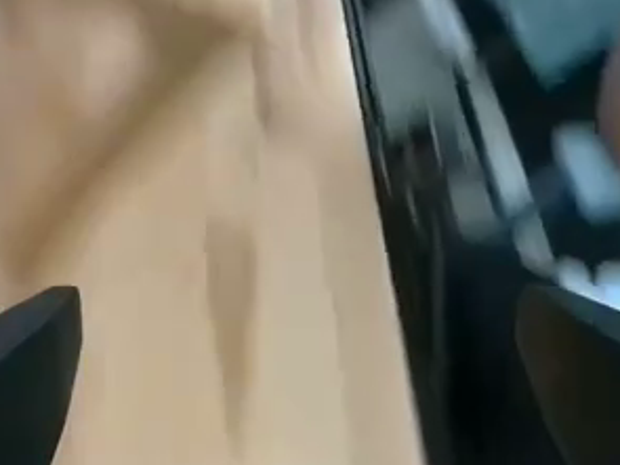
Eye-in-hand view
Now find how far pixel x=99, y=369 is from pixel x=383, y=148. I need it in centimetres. ~28.2 cm.
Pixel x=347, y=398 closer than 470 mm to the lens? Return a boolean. True
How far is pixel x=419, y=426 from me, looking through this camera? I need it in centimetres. ~40.1 cm.
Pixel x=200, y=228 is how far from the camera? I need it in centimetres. ~35.9 cm.
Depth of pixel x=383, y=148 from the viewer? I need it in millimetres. ~499 mm.
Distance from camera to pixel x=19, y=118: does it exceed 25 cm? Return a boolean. True
